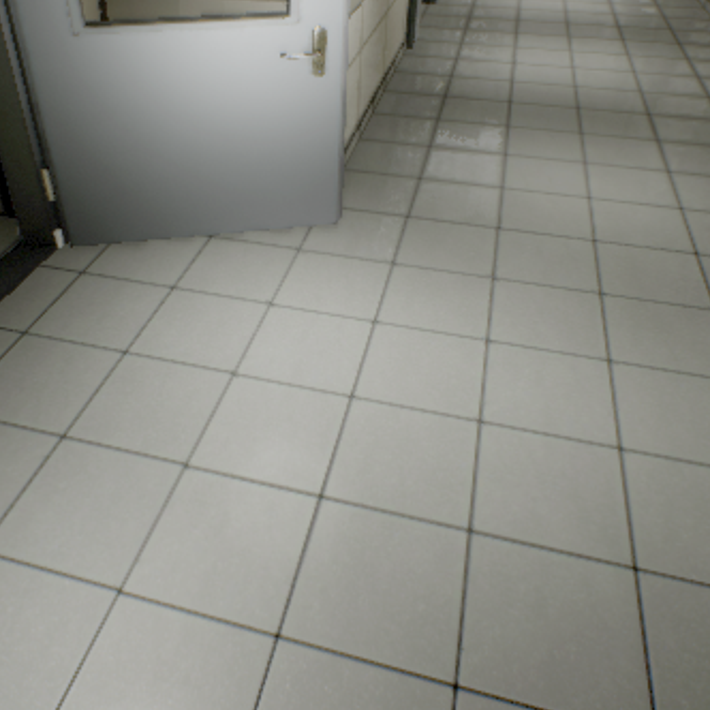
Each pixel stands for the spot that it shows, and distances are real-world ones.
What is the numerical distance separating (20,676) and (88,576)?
0.32 m

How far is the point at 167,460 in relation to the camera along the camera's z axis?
2469 mm

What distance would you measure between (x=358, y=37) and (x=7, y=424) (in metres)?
3.07

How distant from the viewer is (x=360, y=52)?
4278 mm

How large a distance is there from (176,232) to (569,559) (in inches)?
95.2

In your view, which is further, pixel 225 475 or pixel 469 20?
pixel 469 20

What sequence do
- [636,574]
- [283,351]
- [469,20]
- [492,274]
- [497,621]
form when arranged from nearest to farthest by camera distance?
[497,621] < [636,574] < [283,351] < [492,274] < [469,20]

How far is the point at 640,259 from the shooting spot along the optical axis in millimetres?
3632

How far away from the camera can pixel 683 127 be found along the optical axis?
5.01 metres

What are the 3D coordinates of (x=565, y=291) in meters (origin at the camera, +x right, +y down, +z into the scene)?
(1.00, -0.32, 3.39)

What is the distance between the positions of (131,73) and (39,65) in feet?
1.31

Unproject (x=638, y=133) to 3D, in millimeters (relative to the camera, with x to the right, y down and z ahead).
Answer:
(1975, -1587, 4896)

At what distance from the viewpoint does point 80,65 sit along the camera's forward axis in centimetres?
287

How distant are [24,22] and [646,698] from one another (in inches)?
129

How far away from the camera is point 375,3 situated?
4489mm

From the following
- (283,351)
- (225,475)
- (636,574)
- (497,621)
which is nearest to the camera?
(497,621)

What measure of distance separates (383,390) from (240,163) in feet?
4.67

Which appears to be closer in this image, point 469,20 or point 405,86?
point 405,86

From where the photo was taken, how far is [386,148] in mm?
4579

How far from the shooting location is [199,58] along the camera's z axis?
2.98m

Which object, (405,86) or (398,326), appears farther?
(405,86)

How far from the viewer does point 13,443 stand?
2.48 meters

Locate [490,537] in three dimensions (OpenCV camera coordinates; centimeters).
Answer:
(42, 57, 232)
